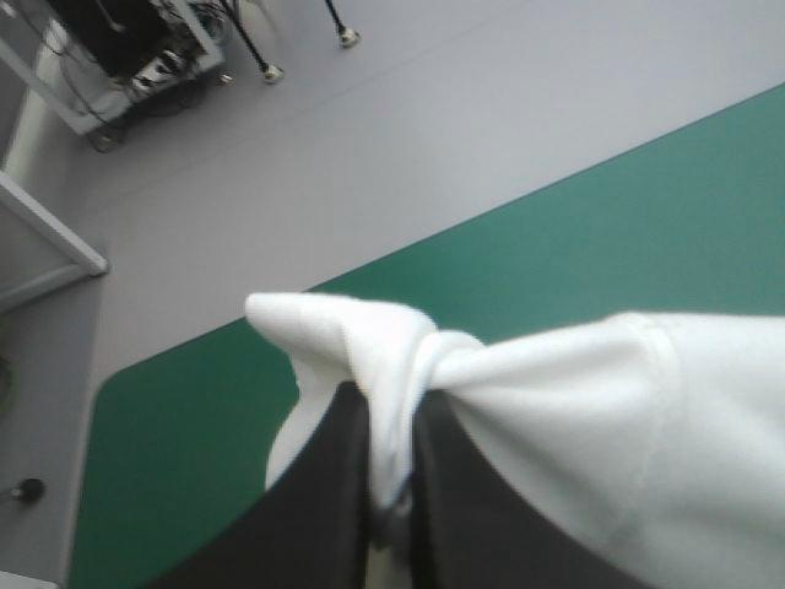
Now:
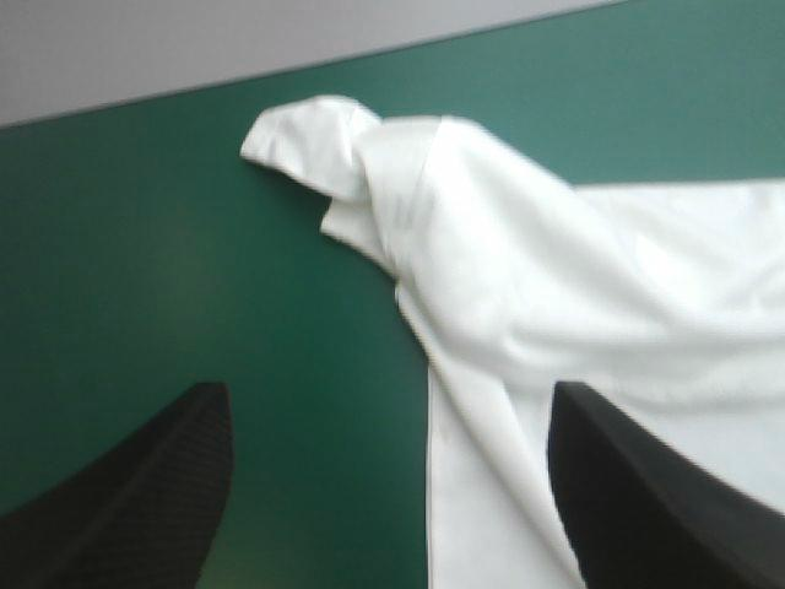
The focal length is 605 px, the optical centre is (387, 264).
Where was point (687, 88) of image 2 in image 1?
[591, 247]
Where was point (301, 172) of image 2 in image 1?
[371, 339]
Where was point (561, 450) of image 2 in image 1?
on the gripper
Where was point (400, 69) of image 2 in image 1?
[422, 270]
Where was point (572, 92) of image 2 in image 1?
[524, 263]
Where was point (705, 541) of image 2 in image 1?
on the gripper
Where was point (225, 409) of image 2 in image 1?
on the gripper
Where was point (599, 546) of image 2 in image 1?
on the gripper
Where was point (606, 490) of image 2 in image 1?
on the gripper
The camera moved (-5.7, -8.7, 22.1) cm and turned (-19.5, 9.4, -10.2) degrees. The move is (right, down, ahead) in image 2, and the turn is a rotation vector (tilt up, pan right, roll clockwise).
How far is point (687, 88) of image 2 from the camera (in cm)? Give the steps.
In image 1: (591, 247)
Lens distortion: small
Corrected for the turn = (591, 247) rotated by (19.5, -9.4, 10.2) degrees = (512, 66)
Parallax in x = 512 − 687 = -175 px
Pixels from centre = 512 − 387 = 125 px
Depth = (focal length × move right − pixels from centre × move ahead) ÷ parallax = (605 × (-5.7) − 125 × 22.1) ÷ (-175) = (-3448.5 − 2762.5) ÷ (-175) = -6211 ÷ (-175) = 35.5 cm
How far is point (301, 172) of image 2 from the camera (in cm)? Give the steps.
In image 1: (371, 339)
Lens distortion: small
Corrected for the turn = (371, 339) rotated by (19.5, -9.4, 10.2) degrees = (274, 117)
Parallax in y = 117 − 172 = -55 px
Pixels from centre = 117 − 264 = -147 px
Depth = (focal length × move down − pixels from centre × move ahead) ÷ parallax = (605 × (-8.7) − (-147) × 22.1) ÷ (-55) = (-5263.5 − (-3248.7)) ÷ (-55) = -2014.8 ÷ (-55) = 36.6 cm
